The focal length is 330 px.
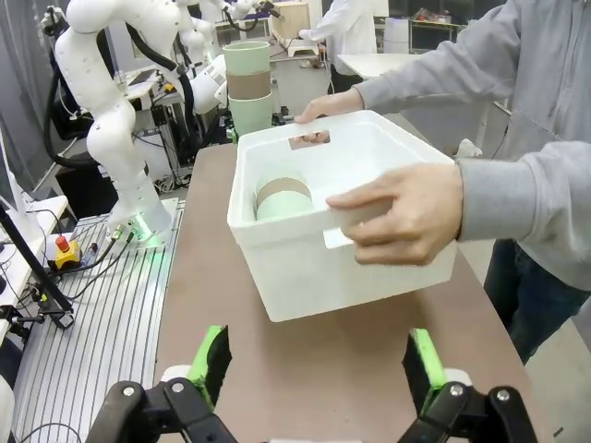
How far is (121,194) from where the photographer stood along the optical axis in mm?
877

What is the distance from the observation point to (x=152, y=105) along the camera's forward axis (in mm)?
2200

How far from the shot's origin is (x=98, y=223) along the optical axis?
1039 millimetres

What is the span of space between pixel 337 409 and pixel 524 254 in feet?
1.733

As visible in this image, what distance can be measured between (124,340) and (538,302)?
3.165ft

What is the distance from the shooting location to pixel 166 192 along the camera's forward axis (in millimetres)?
2488

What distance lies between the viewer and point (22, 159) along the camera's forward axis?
10.554 ft

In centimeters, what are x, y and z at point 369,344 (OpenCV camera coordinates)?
(12.3, 18.1, 50.1)

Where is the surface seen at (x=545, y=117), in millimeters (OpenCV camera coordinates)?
(418, -191, 409)

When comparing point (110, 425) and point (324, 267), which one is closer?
point (110, 425)

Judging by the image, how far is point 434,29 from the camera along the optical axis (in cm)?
547.7

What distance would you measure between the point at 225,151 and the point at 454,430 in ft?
3.423

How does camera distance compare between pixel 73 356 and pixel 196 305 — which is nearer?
pixel 196 305

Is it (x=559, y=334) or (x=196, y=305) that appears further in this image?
(x=559, y=334)

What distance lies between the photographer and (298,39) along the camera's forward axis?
2.147m

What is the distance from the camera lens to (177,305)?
0.593m

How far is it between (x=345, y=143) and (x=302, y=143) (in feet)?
0.265

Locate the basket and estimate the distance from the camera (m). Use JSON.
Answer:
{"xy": [305, 268], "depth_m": 0.359}
